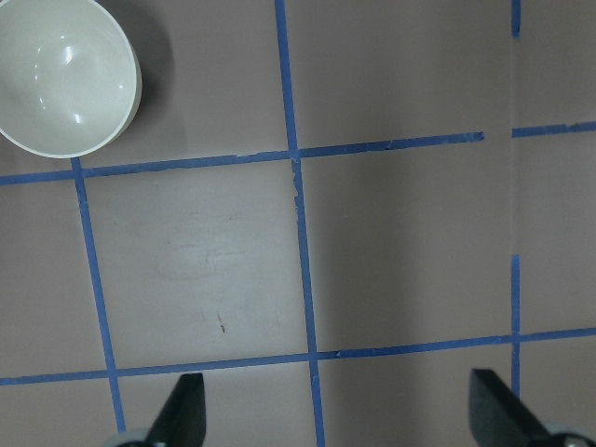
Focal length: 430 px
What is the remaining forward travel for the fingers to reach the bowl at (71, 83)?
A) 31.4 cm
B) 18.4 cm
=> A
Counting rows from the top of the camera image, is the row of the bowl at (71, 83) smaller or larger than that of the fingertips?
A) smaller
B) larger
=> A
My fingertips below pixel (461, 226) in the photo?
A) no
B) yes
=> B
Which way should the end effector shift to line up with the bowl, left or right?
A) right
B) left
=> B
